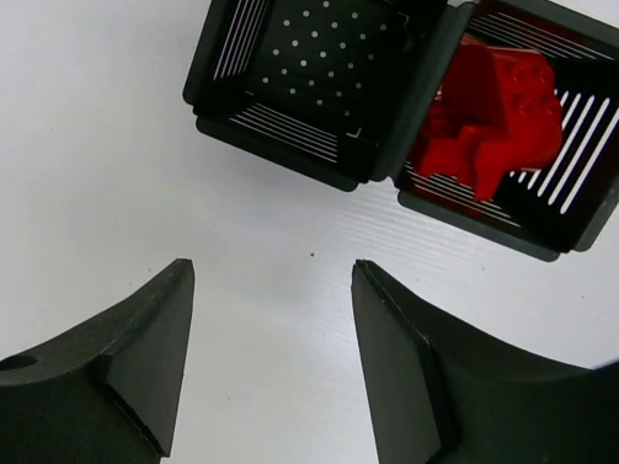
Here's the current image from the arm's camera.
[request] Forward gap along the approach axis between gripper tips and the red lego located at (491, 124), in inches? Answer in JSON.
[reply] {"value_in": 3.5}
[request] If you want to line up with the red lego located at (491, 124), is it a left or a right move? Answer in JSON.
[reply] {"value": "right"}
